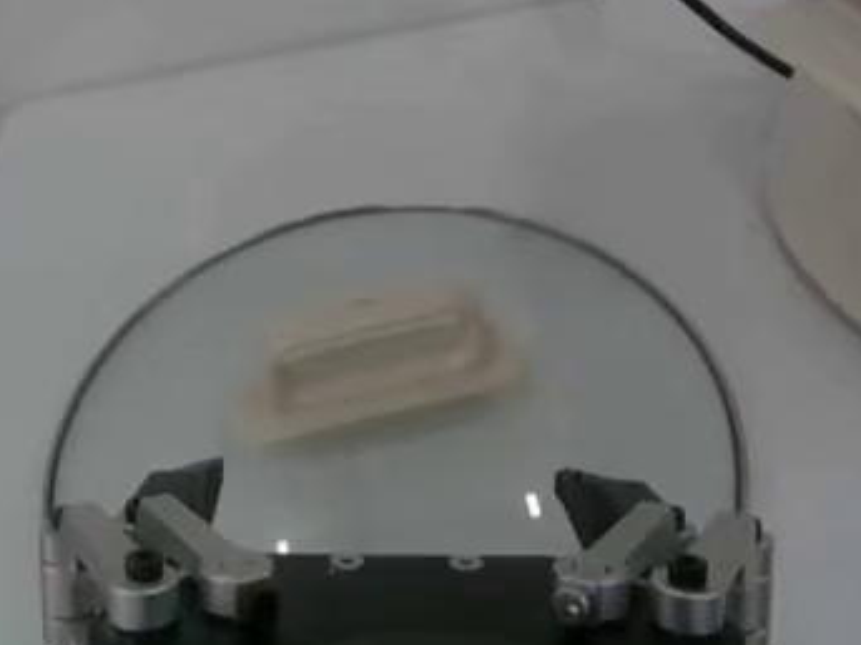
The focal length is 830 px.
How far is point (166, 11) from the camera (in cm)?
57.3
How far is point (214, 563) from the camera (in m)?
0.151
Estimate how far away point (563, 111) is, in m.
0.499
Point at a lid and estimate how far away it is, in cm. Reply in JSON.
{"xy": [458, 304], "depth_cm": 30.6}
